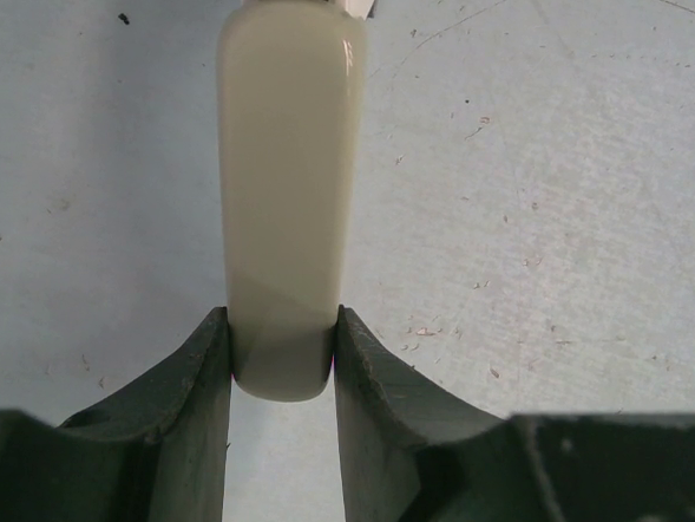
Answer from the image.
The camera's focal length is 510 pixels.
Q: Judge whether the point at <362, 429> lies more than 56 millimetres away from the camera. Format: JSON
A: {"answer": true}
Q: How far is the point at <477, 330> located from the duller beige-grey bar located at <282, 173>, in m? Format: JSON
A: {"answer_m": 0.109}
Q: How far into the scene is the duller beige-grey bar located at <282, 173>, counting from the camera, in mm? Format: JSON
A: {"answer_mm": 100}
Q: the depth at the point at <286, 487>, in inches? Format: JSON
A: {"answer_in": 7.2}
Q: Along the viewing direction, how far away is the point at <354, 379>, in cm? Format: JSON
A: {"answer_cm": 10.4}
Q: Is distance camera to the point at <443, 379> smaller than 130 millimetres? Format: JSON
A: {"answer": false}
